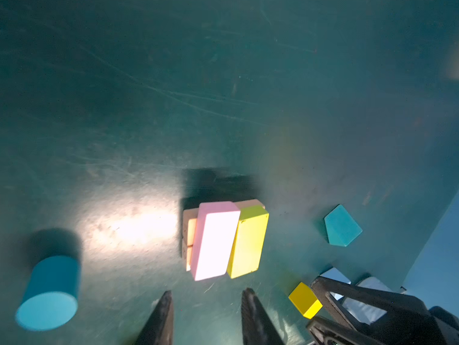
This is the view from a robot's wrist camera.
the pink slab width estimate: 3.2 cm
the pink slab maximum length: 6.2 cm
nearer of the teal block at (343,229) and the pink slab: the pink slab
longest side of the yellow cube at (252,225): 6.2 cm
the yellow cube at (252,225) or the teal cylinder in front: the teal cylinder
